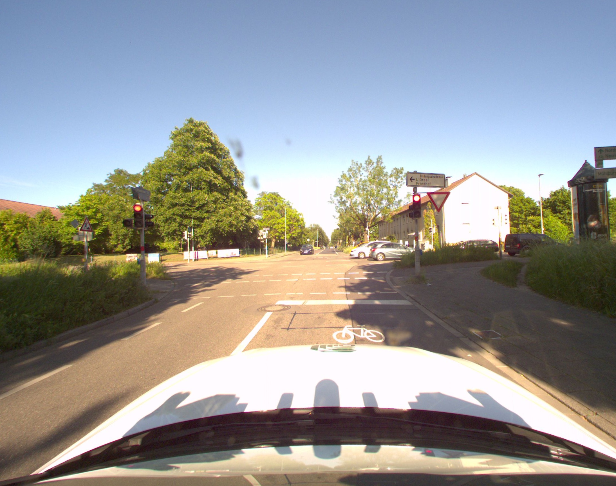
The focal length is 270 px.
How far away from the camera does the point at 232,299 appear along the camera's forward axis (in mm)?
7857

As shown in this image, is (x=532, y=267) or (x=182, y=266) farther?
(x=182, y=266)

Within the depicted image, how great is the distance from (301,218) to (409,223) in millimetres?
21743

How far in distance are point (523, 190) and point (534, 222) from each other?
5350cm

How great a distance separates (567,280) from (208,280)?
12.5 m

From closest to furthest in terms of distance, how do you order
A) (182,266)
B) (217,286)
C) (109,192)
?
1. (217,286)
2. (182,266)
3. (109,192)

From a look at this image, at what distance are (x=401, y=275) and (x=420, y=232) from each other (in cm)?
3476

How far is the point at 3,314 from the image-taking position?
4.75 m

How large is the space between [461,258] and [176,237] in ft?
116

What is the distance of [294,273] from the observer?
539 inches

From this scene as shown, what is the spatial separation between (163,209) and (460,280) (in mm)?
29405

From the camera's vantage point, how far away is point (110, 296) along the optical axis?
7064 millimetres

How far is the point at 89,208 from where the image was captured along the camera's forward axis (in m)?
34.9

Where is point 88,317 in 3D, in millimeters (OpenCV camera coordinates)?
(-4474, 1504, 5993)

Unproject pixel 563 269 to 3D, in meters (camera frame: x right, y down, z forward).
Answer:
(6.02, 0.63, 5.97)

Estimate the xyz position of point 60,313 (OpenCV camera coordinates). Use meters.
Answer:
(-4.76, 1.34, 5.70)

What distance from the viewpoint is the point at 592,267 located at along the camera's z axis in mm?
5063

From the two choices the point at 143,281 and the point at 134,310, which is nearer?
the point at 134,310

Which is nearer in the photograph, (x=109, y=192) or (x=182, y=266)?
(x=182, y=266)

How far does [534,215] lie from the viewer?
1282 inches

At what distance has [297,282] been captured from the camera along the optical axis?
1055 cm

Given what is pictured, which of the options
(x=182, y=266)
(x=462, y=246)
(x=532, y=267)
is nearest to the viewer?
(x=532, y=267)

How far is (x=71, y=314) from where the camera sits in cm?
582
